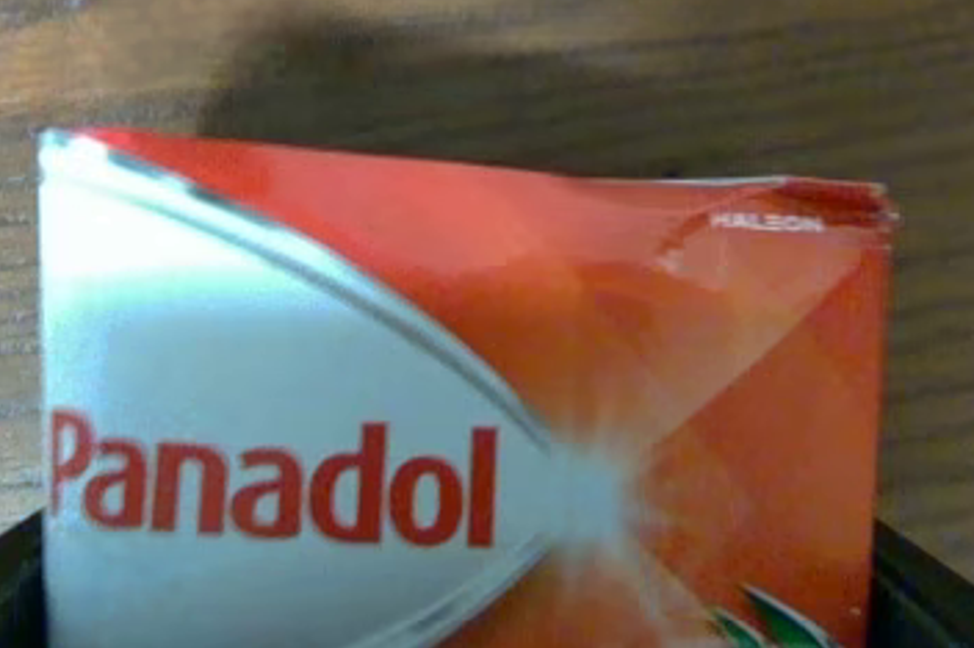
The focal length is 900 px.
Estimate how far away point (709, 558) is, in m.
0.069
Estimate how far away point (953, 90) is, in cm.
10.0
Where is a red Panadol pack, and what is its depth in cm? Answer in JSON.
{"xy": [466, 400], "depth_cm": 6.8}
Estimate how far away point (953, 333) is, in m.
0.099
